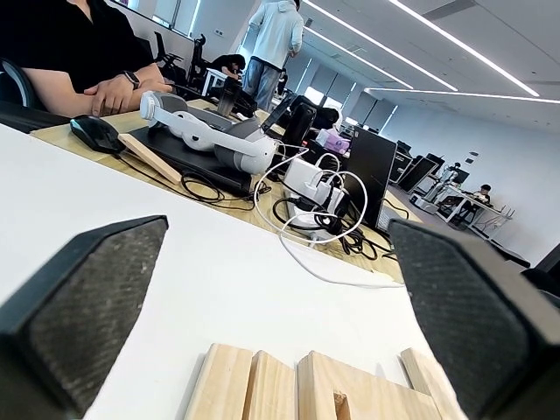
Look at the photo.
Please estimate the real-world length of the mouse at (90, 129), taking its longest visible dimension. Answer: 9.8 cm.
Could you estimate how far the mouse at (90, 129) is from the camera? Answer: 45.0 cm.
